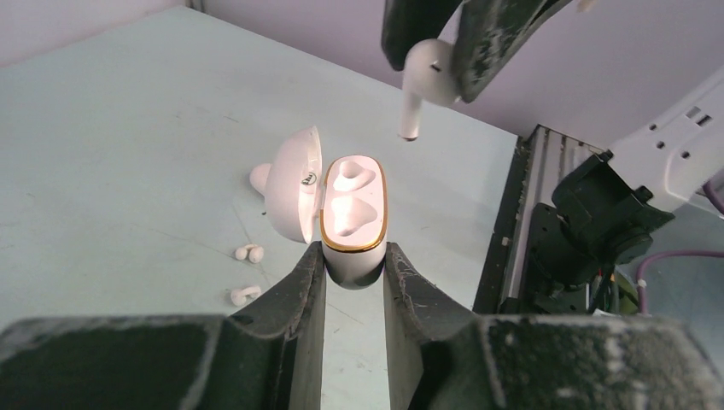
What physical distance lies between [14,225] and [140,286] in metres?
0.150

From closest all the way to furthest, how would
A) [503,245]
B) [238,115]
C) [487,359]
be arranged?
[487,359]
[503,245]
[238,115]

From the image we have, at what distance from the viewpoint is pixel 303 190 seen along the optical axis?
117mm

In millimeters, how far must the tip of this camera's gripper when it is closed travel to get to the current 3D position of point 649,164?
288

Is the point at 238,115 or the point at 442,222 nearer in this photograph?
the point at 442,222

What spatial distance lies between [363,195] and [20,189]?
445mm

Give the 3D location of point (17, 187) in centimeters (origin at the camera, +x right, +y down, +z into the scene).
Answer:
(-37.0, -1.9, 38.7)

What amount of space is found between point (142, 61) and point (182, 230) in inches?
13.99

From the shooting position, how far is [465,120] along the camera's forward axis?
624 mm

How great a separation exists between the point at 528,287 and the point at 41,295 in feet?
1.542

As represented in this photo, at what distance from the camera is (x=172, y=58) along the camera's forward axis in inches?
23.56

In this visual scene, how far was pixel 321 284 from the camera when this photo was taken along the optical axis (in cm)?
11.2

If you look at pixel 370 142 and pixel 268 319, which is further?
pixel 370 142

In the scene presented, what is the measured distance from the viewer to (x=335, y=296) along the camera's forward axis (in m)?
0.365

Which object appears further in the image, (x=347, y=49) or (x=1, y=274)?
(x=347, y=49)

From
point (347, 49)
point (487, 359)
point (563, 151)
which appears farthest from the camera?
point (347, 49)

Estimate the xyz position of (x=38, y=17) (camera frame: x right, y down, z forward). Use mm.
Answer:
(-476, -275, 532)

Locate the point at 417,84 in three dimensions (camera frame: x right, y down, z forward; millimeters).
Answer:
(13, -31, 93)

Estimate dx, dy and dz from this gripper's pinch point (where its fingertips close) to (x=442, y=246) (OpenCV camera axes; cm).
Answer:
(9.4, 3.0, 28.3)

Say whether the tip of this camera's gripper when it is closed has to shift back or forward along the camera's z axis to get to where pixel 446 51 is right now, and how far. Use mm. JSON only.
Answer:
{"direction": "back", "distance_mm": 60}

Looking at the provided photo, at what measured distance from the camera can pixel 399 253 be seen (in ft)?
0.424

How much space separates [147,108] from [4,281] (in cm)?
27.3

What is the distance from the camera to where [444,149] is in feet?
1.835

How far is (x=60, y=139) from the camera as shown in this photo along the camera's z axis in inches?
17.35

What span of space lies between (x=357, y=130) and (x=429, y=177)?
0.435ft

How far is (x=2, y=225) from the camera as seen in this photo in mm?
355

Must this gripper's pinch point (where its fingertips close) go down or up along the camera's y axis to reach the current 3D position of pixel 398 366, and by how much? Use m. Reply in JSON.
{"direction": "down", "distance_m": 0.024}
